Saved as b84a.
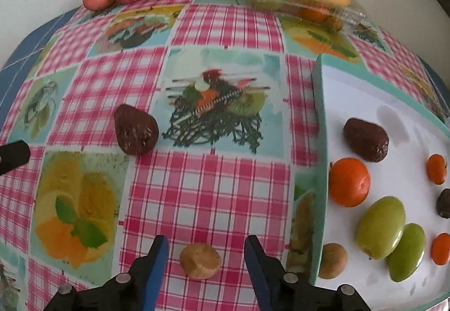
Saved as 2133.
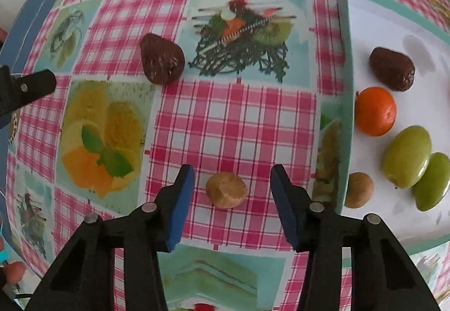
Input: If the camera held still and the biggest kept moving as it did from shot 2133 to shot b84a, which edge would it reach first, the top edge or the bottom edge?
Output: the bottom edge
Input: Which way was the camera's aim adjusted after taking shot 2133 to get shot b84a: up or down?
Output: up
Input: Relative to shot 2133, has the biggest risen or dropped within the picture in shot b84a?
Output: dropped
